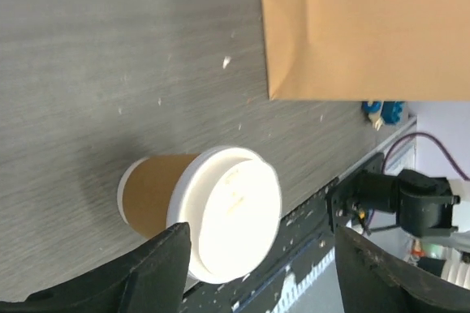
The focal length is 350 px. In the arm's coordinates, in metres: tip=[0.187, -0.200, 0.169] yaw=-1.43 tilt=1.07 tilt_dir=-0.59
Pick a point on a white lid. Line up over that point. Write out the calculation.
White lid: at (227, 194)
Going straight down, the gripper lands at: (91, 191)
Gap right in the image ≈ 0.032 m
Gap up in the image ≈ 0.005 m
Image right, in the arm's axes = (cos(yaw), sin(yaw)) = (cos(-1.43), sin(-1.43)) = (0.140, -0.990)
Image up, in the arm's axes = (-sin(yaw), cos(yaw)) = (0.990, 0.140)
Move = gap right × image right + gap up × image up = 0.032 × (0.140, -0.990) + 0.005 × (0.990, 0.140) = (0.009, -0.031) m
New position = tip + move = (0.187, -0.200) + (0.009, -0.031) = (0.196, -0.231) m
Length of the move = √(0.009² + (-0.031)²) = 0.032 m
Already lined up (within 0.02 m)? 0.032 ≥ 0.02, so no
